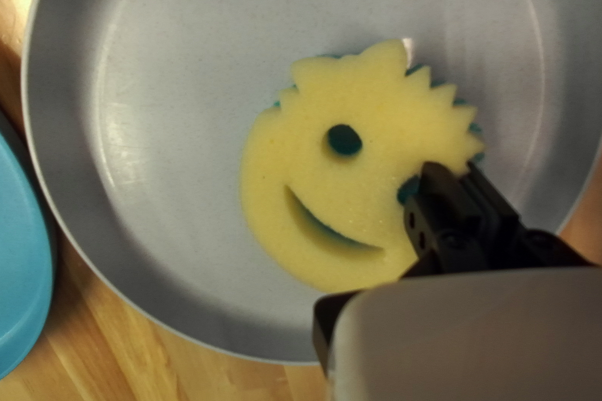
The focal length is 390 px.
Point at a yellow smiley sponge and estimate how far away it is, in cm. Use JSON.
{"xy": [362, 123], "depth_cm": 14.8}
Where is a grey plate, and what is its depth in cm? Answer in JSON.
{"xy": [156, 74], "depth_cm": 18.0}
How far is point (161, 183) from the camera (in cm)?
20.2
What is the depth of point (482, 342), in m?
0.066
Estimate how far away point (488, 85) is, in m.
0.183
